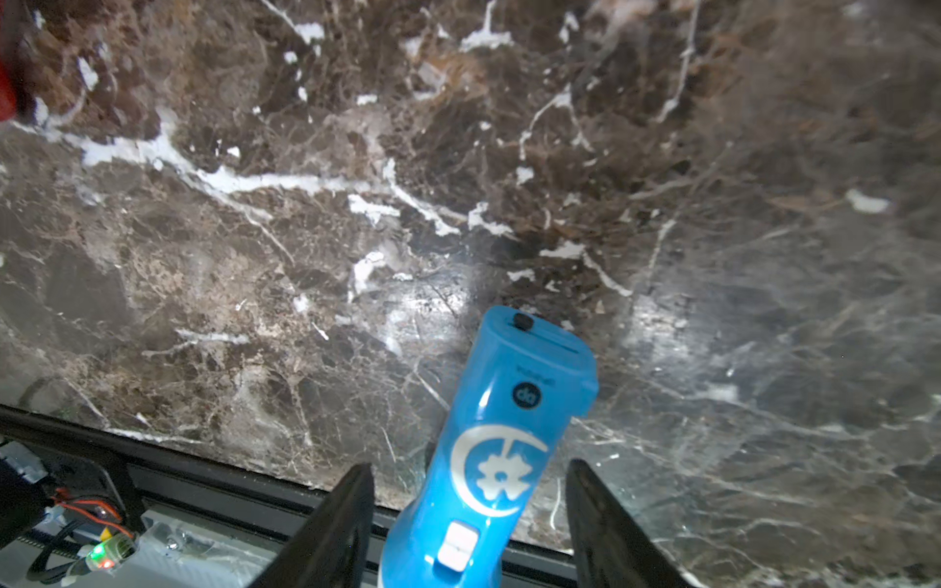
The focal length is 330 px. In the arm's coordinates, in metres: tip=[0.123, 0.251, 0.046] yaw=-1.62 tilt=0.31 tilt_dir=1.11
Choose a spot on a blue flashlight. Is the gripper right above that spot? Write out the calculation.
Blue flashlight: pixel (510, 432)
Where the gripper would land: (476, 466)
Error right in the picture ~ 0.010 m
Error up in the picture ~ 0.013 m
Picture right, in the arm's axes = (cos(yaw), sin(yaw)) = (cos(-1.62), sin(-1.62)) = (-0.049, -0.999)
Picture up, in the arm's axes = (-sin(yaw), cos(yaw)) = (0.999, -0.049)
Move = error right * picture right + error up * picture up = 0.010 * (-0.049, -0.999) + 0.013 * (0.999, -0.049) = (0.012, -0.011) m
New position = tip + move = (0.123, 0.251) + (0.012, -0.011) = (0.135, 0.240) m
Distance to move = sqrt(0.012**2 + (-0.011)**2) = 0.016 m
Lined up (within 0.02 m)? 0.016 < 0.02, so yes
